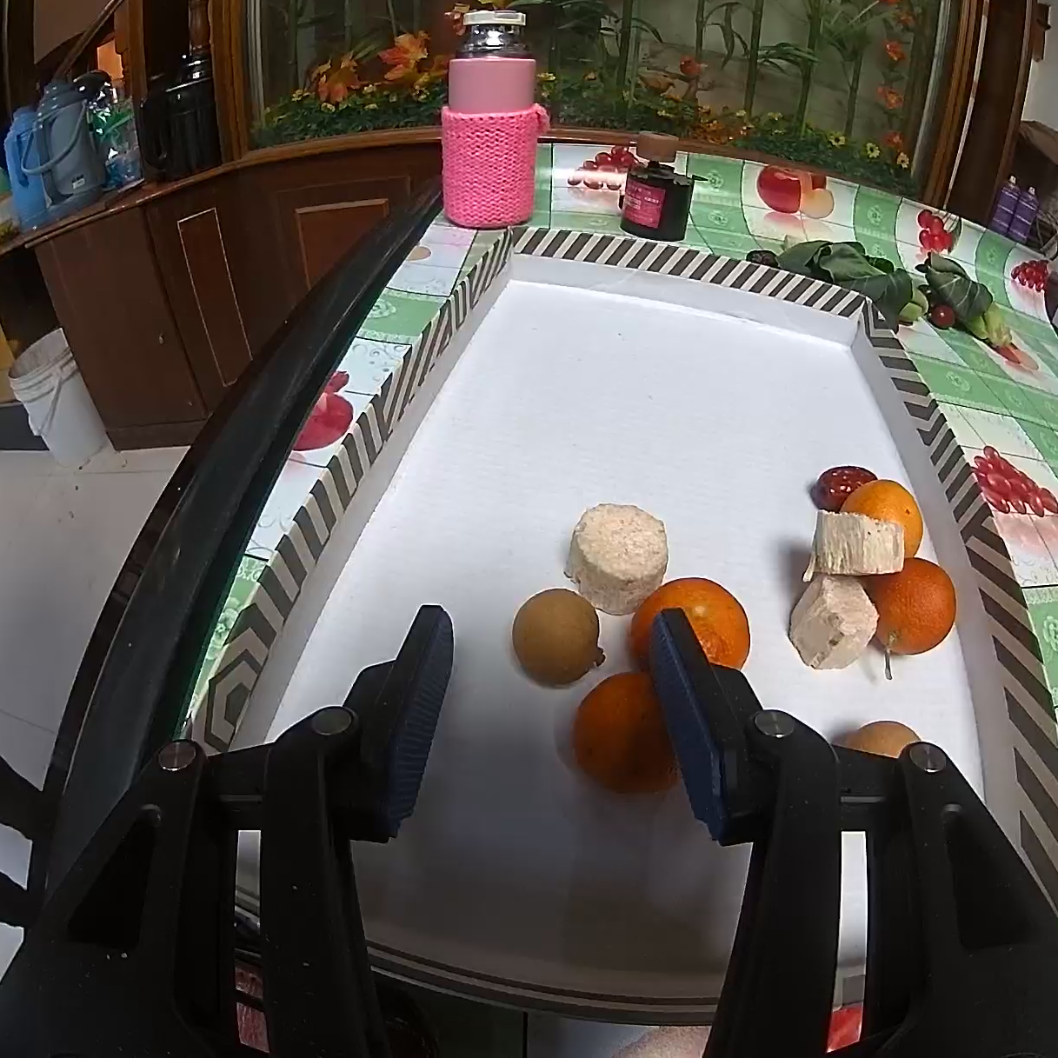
How wide do my fingers need to spread to hold the tan round fruit located at [557, 624]? A rough figure will do.
Answer: 0.02 metres.
which is deeper the pink knitted bottle sleeve located at [490, 149] or the tan round fruit located at [557, 624]
[A] the tan round fruit
[B] the pink knitted bottle sleeve
Answer: B
